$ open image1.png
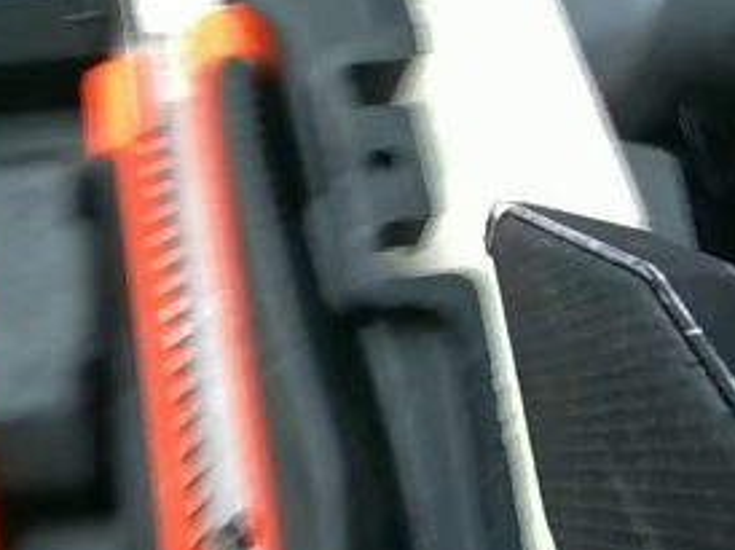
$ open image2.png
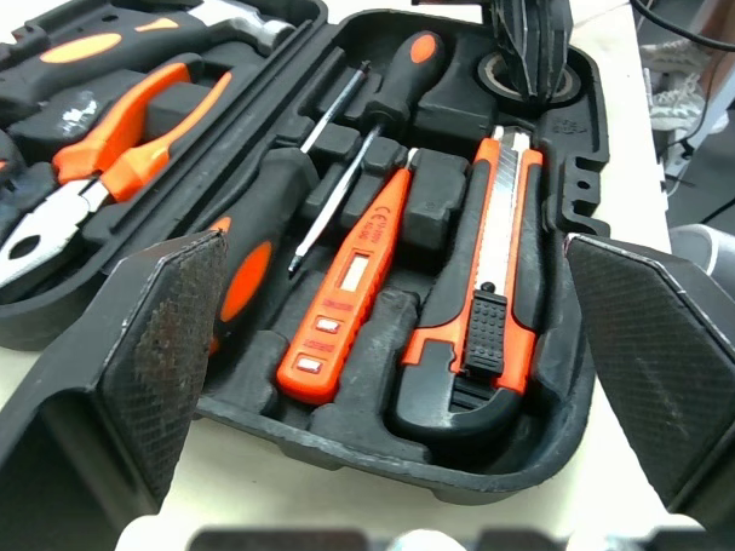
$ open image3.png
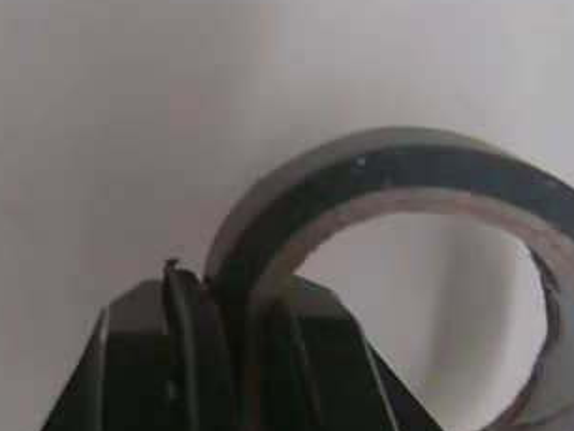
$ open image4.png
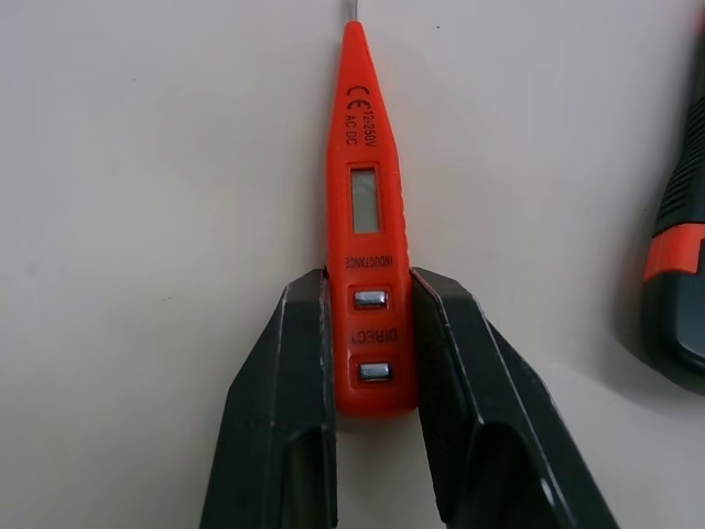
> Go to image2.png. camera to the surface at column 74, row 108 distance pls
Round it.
The camera is 21 cm from the surface at column 74, row 108.
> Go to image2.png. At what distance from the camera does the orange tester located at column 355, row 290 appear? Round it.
Estimated at 16 cm.
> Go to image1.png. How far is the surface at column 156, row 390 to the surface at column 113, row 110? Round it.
About 5 cm.
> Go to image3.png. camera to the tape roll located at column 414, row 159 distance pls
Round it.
Roughly 9 cm.
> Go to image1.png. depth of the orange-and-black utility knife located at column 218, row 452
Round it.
15 cm, roughly.
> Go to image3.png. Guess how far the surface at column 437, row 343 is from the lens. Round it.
Close to 12 cm.
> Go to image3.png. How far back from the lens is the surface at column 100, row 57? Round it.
Roughly 11 cm from the viewpoint.
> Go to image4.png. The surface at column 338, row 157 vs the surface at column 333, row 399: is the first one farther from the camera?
yes
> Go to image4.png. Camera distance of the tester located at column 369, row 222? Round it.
It's about 9 cm away.
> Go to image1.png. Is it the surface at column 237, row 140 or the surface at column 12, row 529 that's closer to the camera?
Closer: the surface at column 12, row 529
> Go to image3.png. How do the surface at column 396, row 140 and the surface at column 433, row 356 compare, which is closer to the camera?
The surface at column 396, row 140 is nearer the lens.
